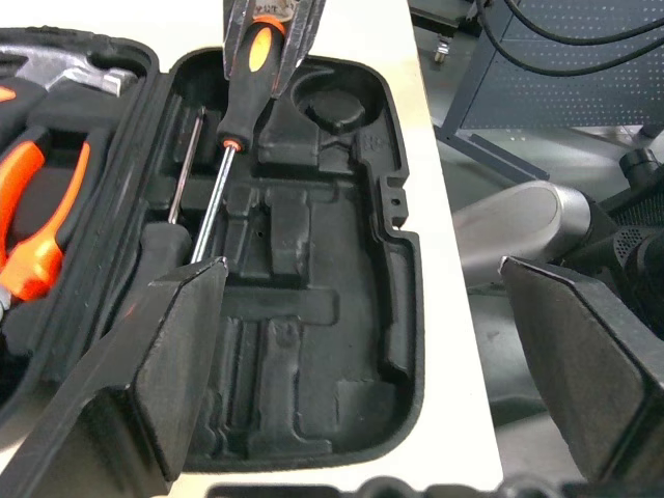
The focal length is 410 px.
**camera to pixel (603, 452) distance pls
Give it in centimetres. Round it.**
7 cm

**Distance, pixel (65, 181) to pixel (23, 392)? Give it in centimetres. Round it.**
11 cm

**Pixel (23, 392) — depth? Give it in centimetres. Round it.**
15 cm

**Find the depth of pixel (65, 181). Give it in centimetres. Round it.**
21 cm

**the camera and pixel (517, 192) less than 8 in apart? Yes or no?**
no

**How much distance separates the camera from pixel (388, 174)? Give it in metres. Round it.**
0.22 m

